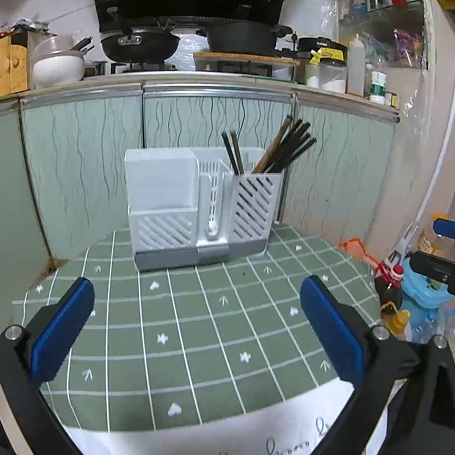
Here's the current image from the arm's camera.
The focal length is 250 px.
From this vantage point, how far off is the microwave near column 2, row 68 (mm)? 694 millimeters.
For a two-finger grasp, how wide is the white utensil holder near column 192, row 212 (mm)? 243 millimeters
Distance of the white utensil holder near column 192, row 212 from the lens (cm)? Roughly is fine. About 38 centimeters from the camera.
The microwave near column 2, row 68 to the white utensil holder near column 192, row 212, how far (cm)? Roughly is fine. Roughly 107 centimeters.
